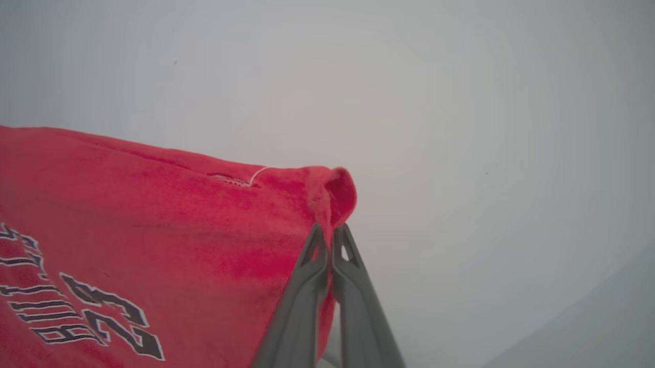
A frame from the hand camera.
Query: please estimate depth for pixel 470,27
Roughly is fine.
Result: 12 inches
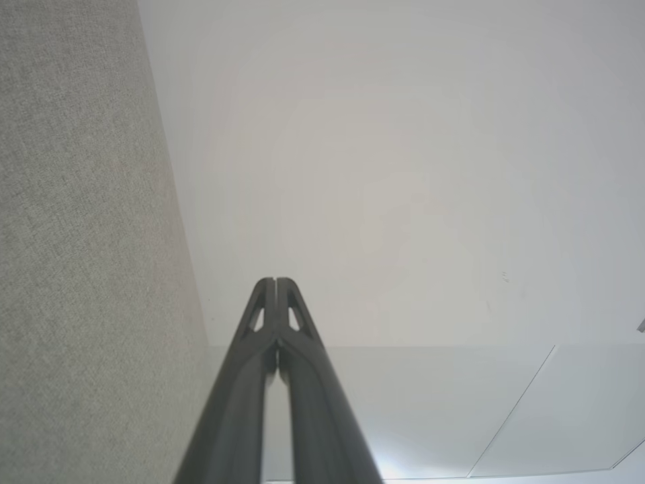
Query: please estimate depth for pixel 68,444
Roughly is fine.
Result: 7 inches
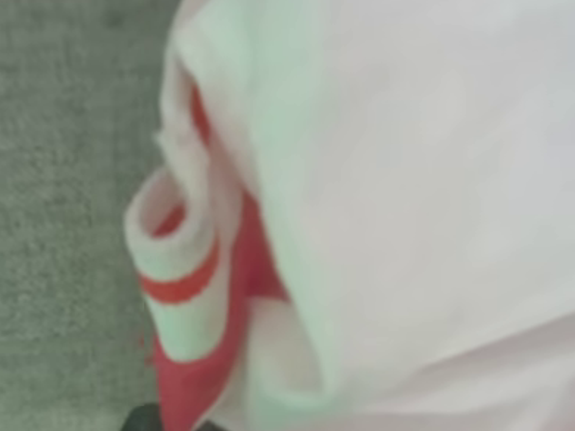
Query: please estimate depth for pixel 0,124
Roughly is fine.
Result: 4 inches
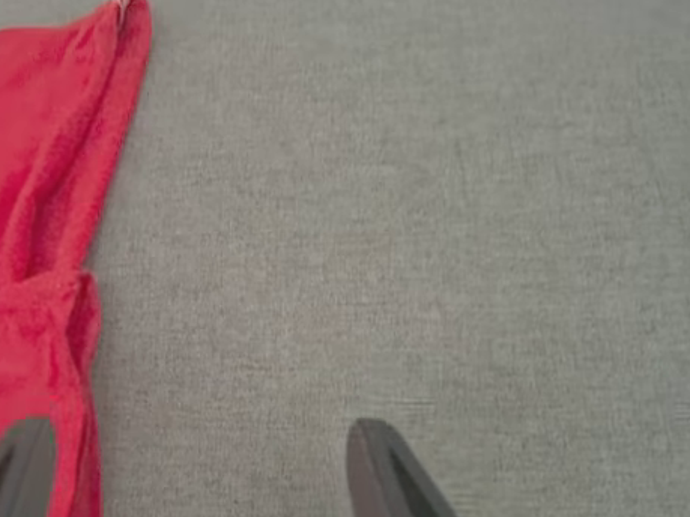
Query: please estimate depth for pixel 417,107
Roughly is fine.
Result: 11 inches
